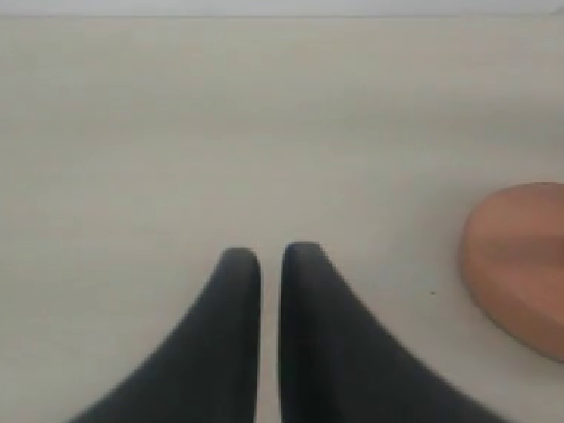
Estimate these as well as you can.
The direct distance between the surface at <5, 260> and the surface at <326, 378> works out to 34cm.
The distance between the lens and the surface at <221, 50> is 59cm.
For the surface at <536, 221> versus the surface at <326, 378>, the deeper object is the surface at <536, 221>.
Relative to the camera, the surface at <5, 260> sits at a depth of 38cm.
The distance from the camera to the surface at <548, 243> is 38cm.
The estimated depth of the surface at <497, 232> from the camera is 39cm.
